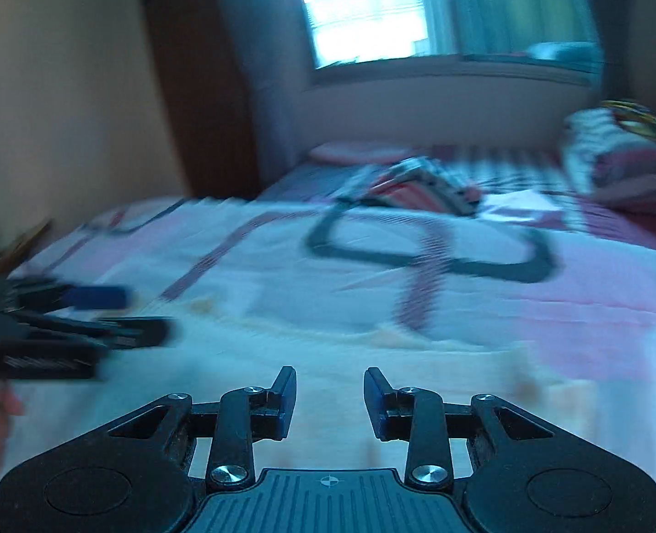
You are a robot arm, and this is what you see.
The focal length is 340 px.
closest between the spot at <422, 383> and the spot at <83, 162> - the spot at <422, 383>
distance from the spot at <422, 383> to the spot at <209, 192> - 2.55 m
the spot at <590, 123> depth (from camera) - 0.96 m
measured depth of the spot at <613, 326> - 0.17 m
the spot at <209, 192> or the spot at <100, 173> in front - the spot at <100, 173>
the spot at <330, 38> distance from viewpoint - 1.73 m
